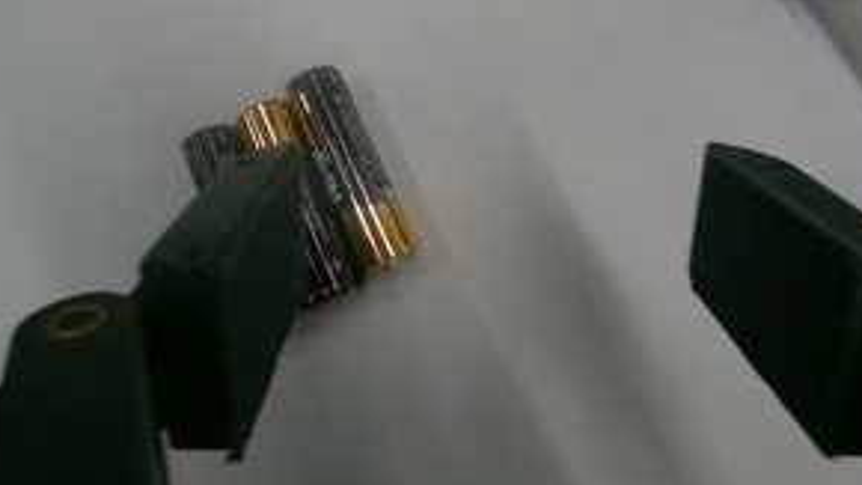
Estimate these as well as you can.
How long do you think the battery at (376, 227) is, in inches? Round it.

Somewhere around 2 in.

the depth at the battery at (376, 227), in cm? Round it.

Roughly 14 cm.

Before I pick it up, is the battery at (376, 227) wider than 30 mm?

No

